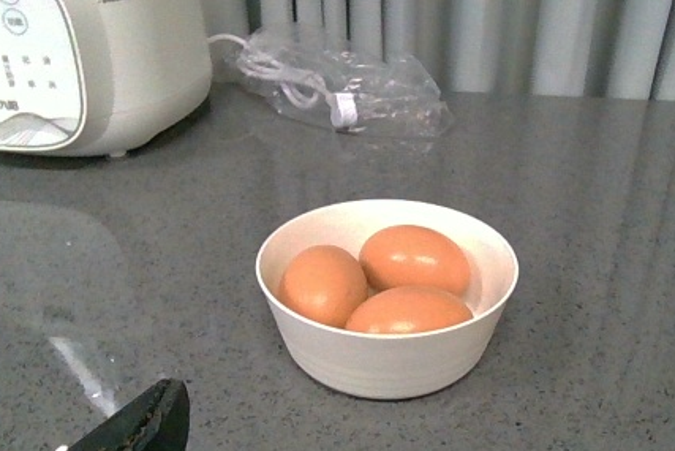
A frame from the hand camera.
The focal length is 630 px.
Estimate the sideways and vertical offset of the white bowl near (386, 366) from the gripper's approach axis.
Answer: Go 0.007 m to the left and 0.092 m down.
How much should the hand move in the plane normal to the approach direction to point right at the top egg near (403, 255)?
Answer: The alignment correction needed for the top egg near (403, 255) in the tool frame is 0.002 m to the right and 0.083 m down.
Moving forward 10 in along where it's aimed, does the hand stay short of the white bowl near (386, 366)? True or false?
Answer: False.
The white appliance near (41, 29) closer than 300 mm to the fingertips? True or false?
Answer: False.
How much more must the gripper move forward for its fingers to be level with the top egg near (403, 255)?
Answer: 0.193 m or so.
